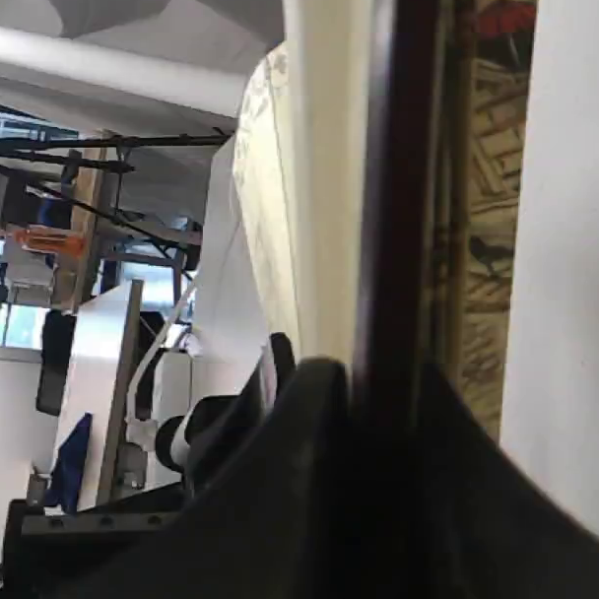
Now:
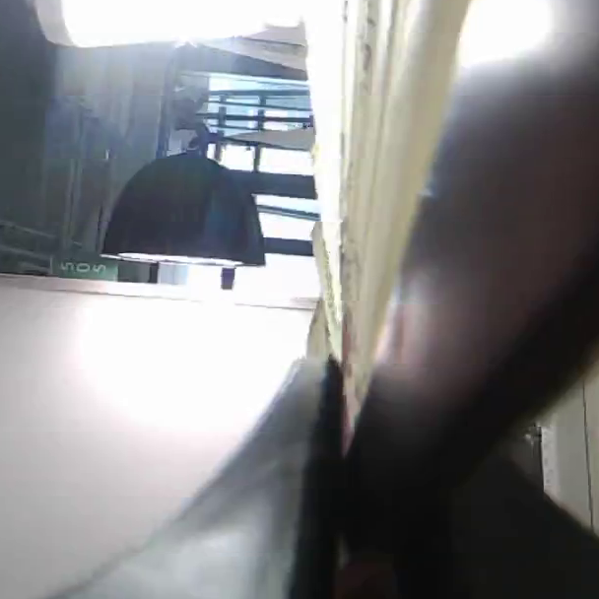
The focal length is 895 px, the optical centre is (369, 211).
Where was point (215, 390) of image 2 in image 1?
out of view
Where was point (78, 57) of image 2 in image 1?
out of view
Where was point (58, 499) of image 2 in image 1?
out of view
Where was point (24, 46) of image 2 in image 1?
out of view
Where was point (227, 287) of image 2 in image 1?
out of view
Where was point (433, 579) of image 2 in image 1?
on the gripper
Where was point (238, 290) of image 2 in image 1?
out of view
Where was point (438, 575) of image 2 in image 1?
on the gripper
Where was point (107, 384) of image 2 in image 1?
out of view
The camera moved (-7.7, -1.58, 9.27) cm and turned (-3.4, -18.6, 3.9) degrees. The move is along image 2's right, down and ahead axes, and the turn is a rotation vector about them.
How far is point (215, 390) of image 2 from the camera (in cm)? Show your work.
In image 1: out of view, so can't triangulate
Estimated depth ~ 417.5 cm
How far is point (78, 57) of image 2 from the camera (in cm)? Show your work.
In image 1: out of view, so can't triangulate
Estimated depth ~ 574.0 cm
